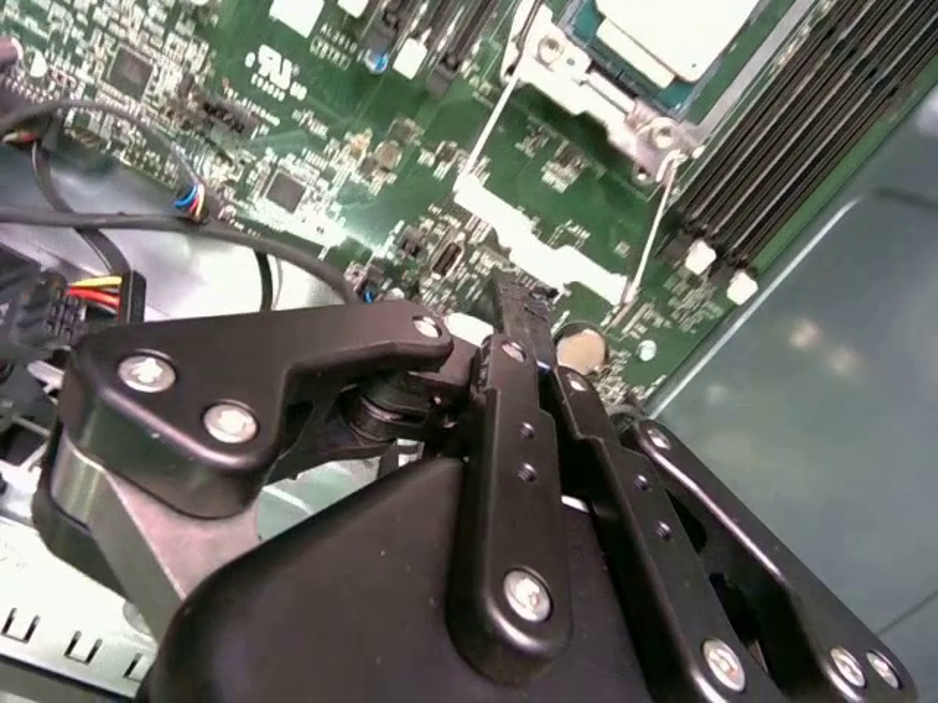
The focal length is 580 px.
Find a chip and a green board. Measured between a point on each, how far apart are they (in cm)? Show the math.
Chip: at (285, 191), depth ≈ 20.0 cm
Green board: at (333, 116), depth ≈ 19.0 cm
Gap across the image ≈ 2.9 cm
Depth gap = 20.0 - 19.0 = 1.0 cm
Total distance = √(gap across the image² + depth gap²) = √(2.9² + 1.0²) = 3.1 cm
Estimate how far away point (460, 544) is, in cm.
7.2
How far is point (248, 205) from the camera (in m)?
0.202
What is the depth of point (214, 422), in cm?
6.9
